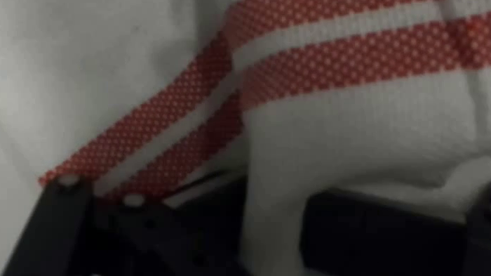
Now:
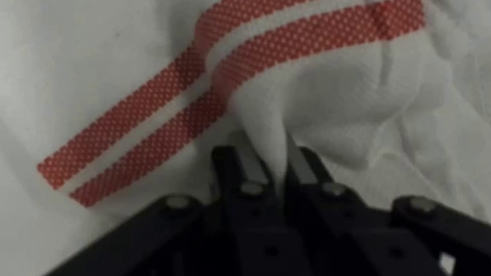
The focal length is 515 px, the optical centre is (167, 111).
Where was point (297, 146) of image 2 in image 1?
moved
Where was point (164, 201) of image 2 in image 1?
on the gripper
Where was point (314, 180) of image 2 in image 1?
on the gripper
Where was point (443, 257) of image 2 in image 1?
on the gripper
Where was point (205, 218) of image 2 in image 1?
on the gripper
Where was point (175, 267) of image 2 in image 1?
on the gripper
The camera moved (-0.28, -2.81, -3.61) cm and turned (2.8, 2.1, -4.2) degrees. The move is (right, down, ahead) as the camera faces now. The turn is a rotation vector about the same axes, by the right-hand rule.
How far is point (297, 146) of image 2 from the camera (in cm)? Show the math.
Match in image 1: it moved, so can't triangulate
Estimated depth ~ 16.2 cm
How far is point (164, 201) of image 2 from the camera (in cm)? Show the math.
Match in image 1: it moves with the camera, so can't triangulate
Estimated depth ~ 12.1 cm
